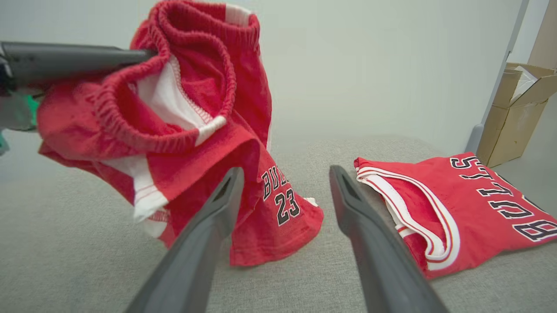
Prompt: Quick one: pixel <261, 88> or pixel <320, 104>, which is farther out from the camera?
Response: Looks like pixel <320, 104>.

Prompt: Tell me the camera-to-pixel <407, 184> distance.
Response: 284 millimetres, roughly.

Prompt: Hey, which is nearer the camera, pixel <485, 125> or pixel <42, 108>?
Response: That's pixel <42, 108>.

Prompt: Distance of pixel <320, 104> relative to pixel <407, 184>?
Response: approx 494 millimetres

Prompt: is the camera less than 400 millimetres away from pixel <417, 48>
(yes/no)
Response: No

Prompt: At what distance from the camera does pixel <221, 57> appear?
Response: Looks like 150 millimetres.

